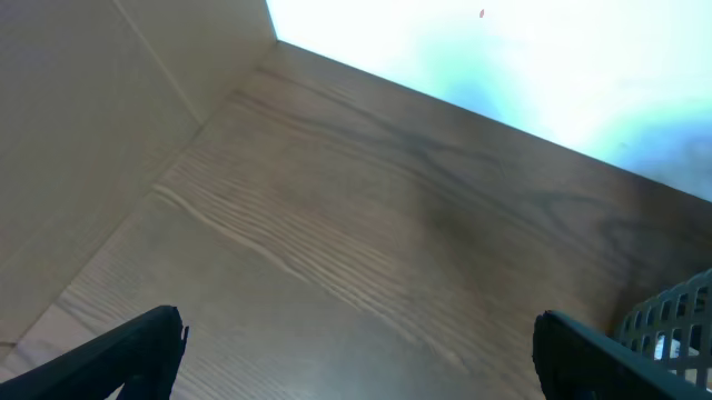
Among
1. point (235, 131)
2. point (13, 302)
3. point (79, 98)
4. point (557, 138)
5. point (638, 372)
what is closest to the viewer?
point (638, 372)

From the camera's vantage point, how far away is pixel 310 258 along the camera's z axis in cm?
49.2

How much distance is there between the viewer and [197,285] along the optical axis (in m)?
0.484

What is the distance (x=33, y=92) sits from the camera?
1.166ft

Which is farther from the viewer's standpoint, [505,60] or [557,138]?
[557,138]

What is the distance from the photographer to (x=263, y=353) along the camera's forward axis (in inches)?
17.40

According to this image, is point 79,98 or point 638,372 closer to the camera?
point 638,372

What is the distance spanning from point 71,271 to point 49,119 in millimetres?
221

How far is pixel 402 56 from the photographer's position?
56.3cm

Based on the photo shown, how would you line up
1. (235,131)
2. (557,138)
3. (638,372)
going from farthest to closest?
(235,131), (557,138), (638,372)

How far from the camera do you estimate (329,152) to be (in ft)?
1.850

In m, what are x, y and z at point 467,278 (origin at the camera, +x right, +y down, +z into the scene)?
(0.142, 0.101, 0.468)

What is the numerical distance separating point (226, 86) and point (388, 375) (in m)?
0.508

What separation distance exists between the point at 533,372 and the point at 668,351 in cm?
14.3

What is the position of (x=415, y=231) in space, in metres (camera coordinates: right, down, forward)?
(0.079, 0.043, 0.500)

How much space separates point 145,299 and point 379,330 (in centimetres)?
31.4

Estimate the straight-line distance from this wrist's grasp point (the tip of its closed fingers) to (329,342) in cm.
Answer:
37.8

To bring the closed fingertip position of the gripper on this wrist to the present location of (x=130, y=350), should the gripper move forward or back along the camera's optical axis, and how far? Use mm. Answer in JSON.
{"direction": "back", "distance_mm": 20}

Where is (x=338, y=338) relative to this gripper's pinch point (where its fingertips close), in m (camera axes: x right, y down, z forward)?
(-0.023, 0.136, 0.350)

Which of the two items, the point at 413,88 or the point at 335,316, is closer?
the point at 335,316

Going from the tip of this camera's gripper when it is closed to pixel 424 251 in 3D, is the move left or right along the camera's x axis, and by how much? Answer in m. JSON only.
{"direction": "right", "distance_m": 0.090}

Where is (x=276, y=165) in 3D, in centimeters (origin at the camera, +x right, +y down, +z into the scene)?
(-12.7, -5.5, 55.9)

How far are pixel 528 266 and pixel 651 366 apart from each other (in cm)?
44.3

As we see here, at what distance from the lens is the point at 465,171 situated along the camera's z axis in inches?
21.09

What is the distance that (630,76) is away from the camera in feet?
1.347

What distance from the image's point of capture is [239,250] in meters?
0.502

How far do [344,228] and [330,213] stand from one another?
3.0cm
